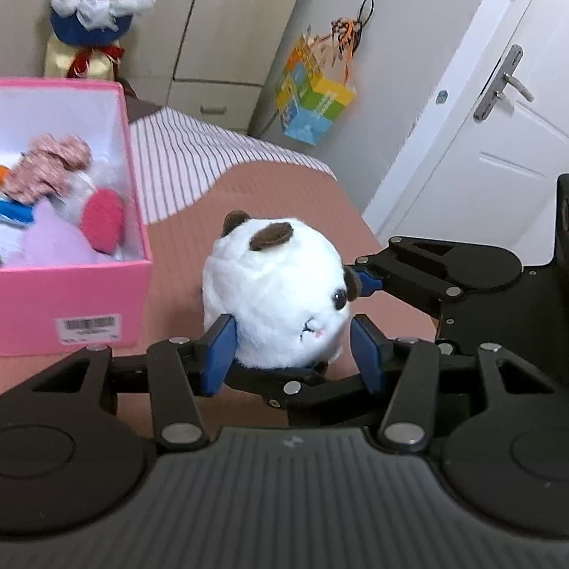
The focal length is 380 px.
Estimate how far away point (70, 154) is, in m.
0.318
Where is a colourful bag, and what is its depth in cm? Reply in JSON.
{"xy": [312, 99], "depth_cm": 88.7}
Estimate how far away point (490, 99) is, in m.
0.784
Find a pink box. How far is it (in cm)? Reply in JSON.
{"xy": [7, 305], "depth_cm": 19.1}
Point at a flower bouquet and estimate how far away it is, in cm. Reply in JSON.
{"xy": [96, 8], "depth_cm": 57.7}
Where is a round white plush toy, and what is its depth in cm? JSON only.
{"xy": [281, 295], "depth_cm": 14.9}
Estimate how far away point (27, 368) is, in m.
0.230
